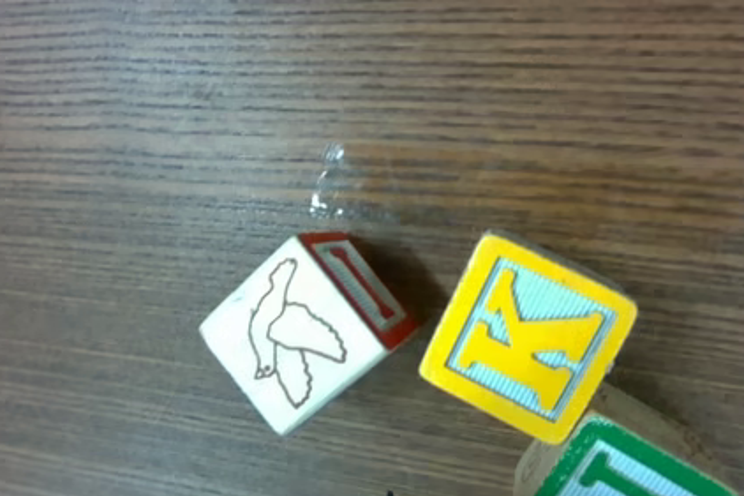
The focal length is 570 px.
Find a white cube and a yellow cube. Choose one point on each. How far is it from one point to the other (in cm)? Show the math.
White cube: at (312, 320), depth ≈ 11.1 cm
Yellow cube: at (535, 325), depth ≈ 10.0 cm
Gap across the image ≈ 4.0 cm
Depth gap = 11.1 - 10.0 = 1.1 cm
Total distance = √(gap across the image² + depth gap²) = √(4.0² + 1.1²) = 4.1 cm
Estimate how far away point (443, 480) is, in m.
0.14
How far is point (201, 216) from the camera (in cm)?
14.8
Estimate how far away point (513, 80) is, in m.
0.12
